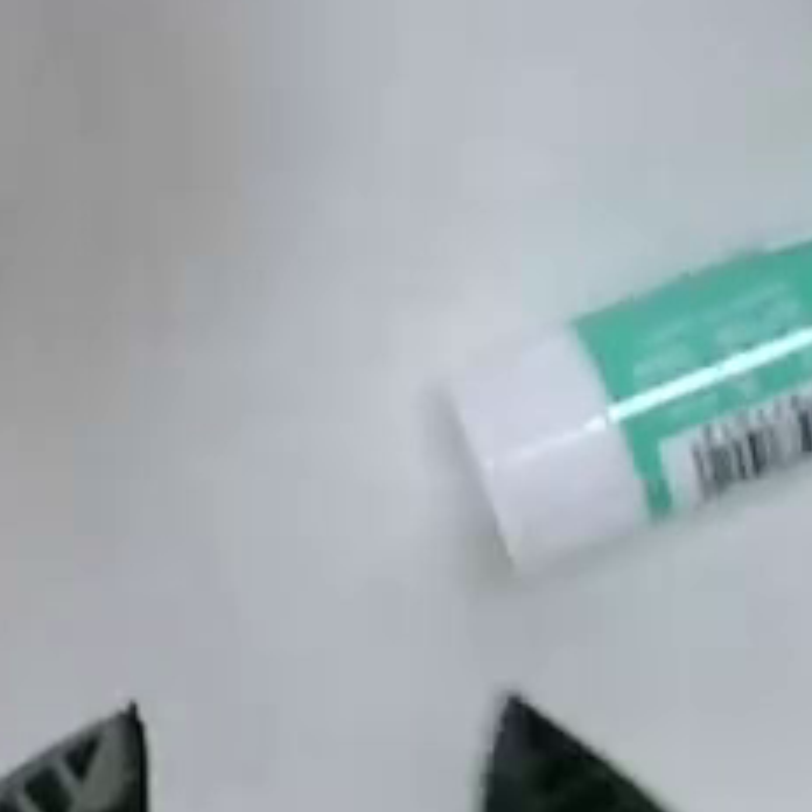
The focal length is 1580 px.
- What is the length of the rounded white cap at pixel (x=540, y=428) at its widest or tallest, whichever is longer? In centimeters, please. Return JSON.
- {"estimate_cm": 2}
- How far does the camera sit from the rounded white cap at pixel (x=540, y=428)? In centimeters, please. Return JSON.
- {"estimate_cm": 15}
